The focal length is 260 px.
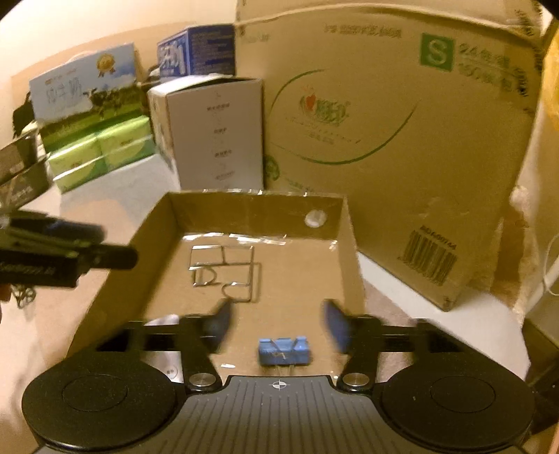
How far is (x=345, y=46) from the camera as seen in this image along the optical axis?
0.19 meters

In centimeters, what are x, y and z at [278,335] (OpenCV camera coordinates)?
(0.0, 8.4, 22.5)

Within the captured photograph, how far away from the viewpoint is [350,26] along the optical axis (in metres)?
0.17

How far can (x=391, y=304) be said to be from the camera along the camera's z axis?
249 mm

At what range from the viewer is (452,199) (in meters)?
0.18

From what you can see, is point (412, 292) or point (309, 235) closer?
point (412, 292)

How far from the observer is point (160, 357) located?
6.7 cm

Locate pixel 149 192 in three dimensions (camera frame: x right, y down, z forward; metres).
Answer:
(-0.229, -0.087, 0.420)

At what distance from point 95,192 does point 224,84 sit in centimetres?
35.8

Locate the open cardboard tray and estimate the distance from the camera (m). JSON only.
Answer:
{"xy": [349, 241], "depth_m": 0.243}

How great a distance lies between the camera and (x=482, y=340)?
0.660 feet

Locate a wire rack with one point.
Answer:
(225, 270)

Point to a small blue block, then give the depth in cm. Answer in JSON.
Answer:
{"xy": [283, 351], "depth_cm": 19.5}

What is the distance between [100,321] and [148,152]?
1.603 ft

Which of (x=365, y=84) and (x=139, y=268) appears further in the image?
(x=139, y=268)

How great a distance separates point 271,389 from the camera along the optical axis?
0.180ft

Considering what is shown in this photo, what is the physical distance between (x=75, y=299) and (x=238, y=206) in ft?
0.77

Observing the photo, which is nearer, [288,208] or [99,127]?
[288,208]

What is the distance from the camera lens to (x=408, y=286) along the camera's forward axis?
0.866ft

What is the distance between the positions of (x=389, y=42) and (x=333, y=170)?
156 mm
